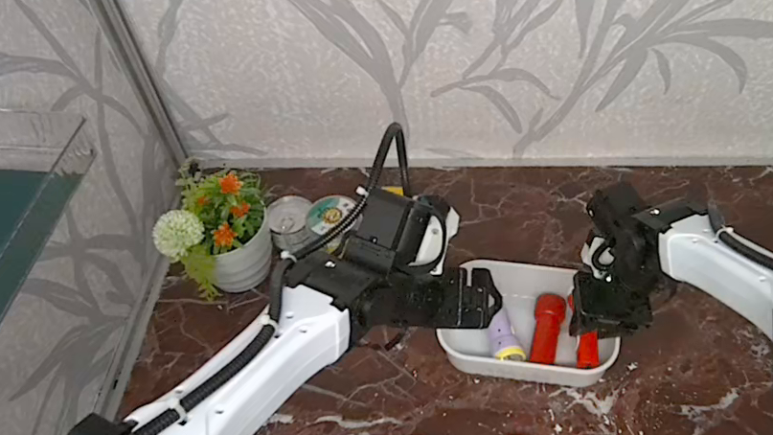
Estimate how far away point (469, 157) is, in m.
1.267
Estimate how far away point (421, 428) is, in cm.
93.5
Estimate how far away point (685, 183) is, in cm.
121.4
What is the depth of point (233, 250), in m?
0.978
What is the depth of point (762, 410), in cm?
94.6
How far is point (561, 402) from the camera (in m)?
0.957
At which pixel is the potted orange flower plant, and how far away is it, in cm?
(220, 233), 96.9 cm
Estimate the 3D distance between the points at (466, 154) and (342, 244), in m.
0.609
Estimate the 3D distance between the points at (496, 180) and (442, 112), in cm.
14.8
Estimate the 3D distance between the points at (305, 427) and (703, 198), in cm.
73.5
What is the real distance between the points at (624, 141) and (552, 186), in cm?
15.9
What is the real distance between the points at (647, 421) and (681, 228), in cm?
33.2
